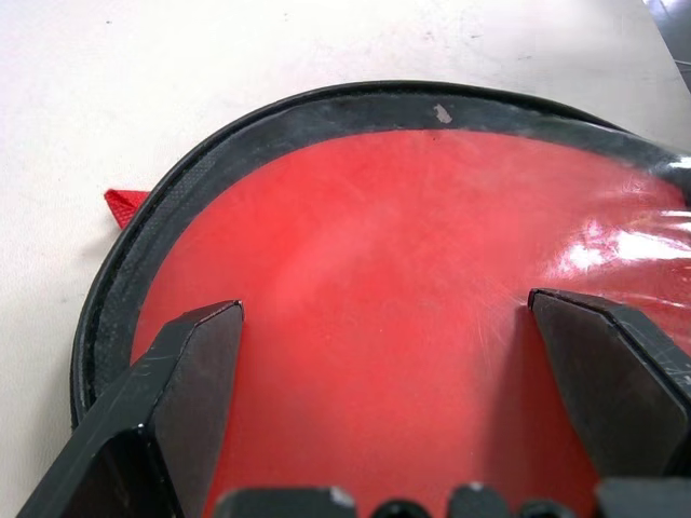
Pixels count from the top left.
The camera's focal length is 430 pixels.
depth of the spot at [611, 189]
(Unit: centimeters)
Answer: From where the picture was taken, the spot at [611, 189] is about 12.7 cm away.
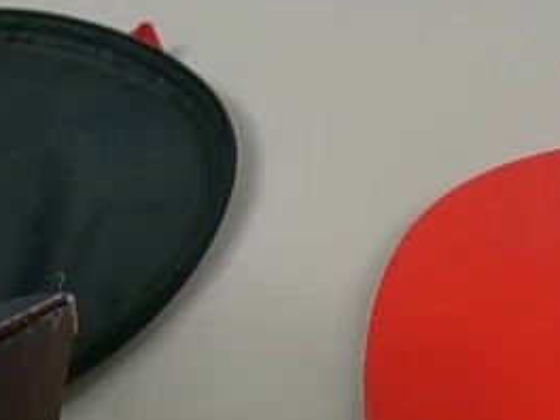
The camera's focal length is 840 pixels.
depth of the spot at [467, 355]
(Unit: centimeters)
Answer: From where the picture was taken, the spot at [467, 355] is about 18.5 cm away.
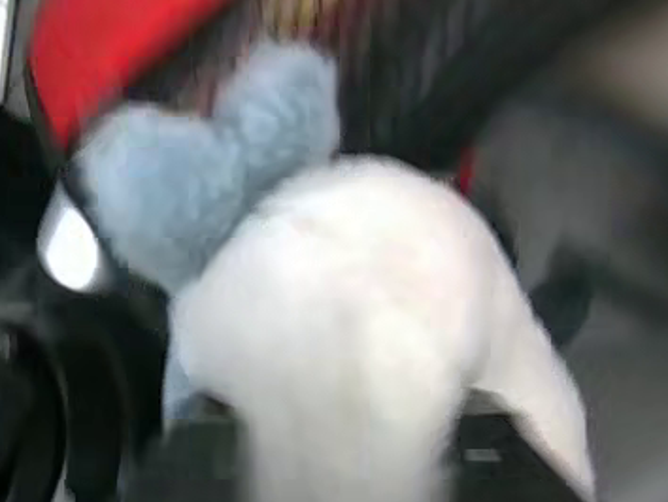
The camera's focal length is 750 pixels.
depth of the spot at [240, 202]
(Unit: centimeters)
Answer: From where the picture was taken, the spot at [240, 202] is about 8.3 cm away.
